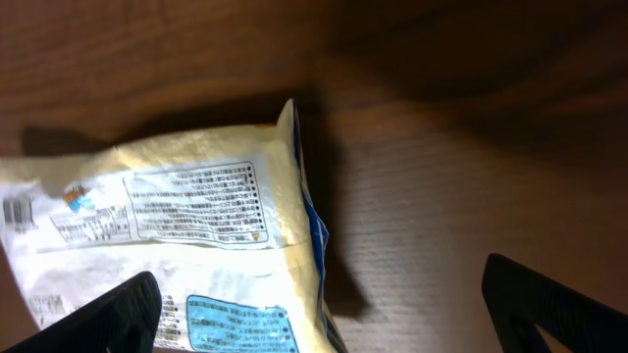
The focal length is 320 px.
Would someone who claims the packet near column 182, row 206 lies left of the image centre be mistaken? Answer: no
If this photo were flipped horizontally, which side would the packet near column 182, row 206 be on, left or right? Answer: right
